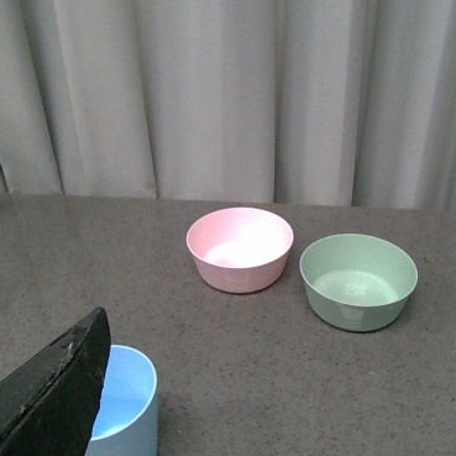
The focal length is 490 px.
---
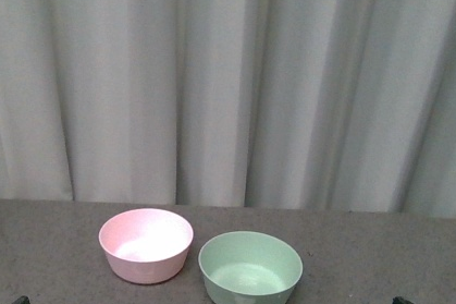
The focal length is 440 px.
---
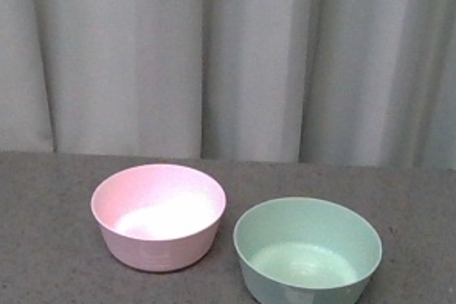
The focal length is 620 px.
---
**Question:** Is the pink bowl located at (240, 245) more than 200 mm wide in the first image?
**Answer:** No

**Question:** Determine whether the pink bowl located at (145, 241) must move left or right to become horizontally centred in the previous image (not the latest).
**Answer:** Right

